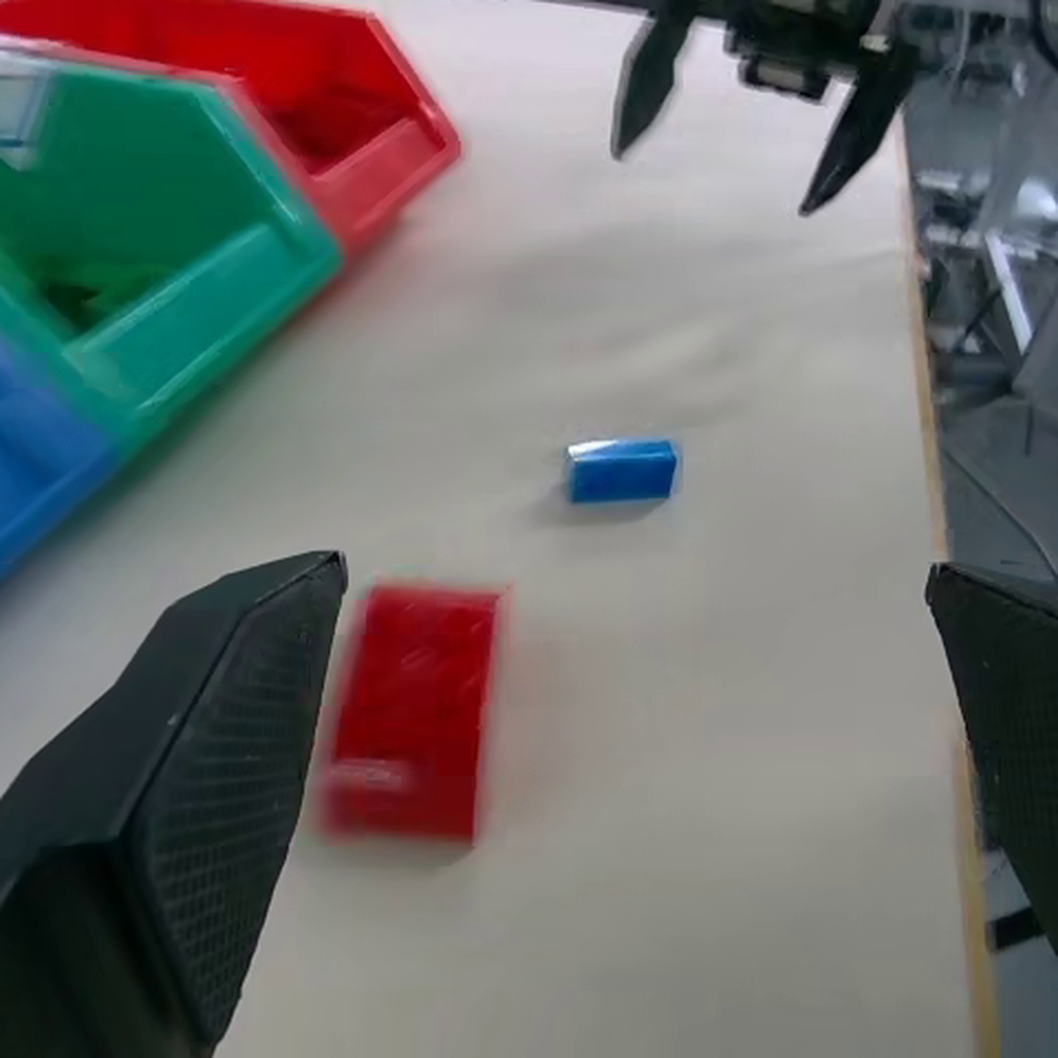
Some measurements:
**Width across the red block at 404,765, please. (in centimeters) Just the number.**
3

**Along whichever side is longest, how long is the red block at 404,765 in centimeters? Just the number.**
5

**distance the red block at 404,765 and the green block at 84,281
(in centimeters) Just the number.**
23

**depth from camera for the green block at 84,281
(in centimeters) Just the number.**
30

